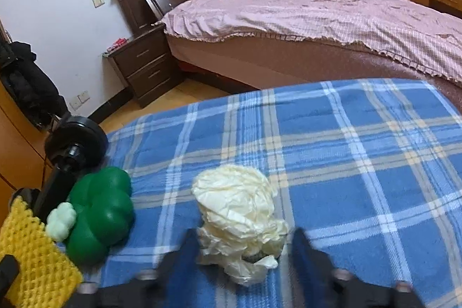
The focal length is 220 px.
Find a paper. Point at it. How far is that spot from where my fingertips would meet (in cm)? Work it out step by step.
Where the fingertips would meet: at (245, 238), depth ~ 12.9 cm
Paper: at (241, 236), depth ~ 9.8 cm
Forward = object depth - fingertip depth = 9.8 - 12.9 = -3.1 cm
Right of the fingertips ~ -0.2 cm
Down from the fingertips ~ -1.0 cm
Straight-line distance = sqrt(forward**2 + right**2 + down**2) = sqrt((-3.1)**2 + (-0.2)**2 + (-1.0)**2) = 3.3 cm
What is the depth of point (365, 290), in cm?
6.3
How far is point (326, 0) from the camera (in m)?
0.86
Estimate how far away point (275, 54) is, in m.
0.74
